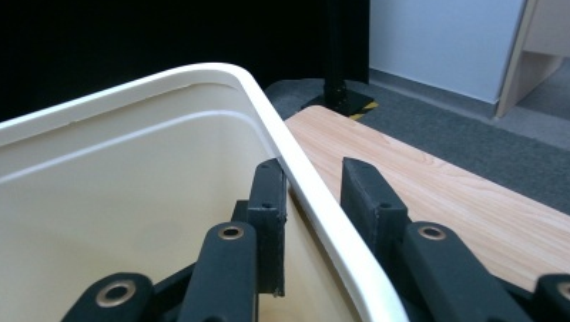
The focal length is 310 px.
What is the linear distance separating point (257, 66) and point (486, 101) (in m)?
1.088

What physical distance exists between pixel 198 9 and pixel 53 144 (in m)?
1.281

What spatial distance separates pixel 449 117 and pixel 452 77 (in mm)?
191

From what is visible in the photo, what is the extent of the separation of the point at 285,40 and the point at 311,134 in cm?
111.9

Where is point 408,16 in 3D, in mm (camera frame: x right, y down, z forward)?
(591, -694, 1478)

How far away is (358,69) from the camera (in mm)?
1569

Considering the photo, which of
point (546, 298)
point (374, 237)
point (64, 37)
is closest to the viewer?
point (546, 298)

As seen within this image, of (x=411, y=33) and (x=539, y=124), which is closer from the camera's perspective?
(x=539, y=124)

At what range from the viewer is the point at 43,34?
39.52 inches

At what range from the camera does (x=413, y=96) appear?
1664mm

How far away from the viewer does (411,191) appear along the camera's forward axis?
1.462 ft

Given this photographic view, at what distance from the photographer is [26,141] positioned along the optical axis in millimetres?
145

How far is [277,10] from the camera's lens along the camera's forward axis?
1459 mm

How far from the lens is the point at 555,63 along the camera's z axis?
1.493 metres

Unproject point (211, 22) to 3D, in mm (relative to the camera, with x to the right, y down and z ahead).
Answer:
(-311, -589, 1313)

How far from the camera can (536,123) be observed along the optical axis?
131.9 centimetres

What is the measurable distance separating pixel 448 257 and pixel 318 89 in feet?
5.776

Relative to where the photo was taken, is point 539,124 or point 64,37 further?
point 539,124

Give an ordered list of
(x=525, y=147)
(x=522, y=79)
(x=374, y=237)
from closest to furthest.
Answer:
(x=374, y=237)
(x=525, y=147)
(x=522, y=79)

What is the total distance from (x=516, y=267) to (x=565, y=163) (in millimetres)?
1128

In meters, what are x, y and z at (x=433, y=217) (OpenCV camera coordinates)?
(0.197, 0.075, 0.406)

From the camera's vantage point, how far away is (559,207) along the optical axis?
1.016 m

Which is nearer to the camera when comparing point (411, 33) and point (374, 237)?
point (374, 237)
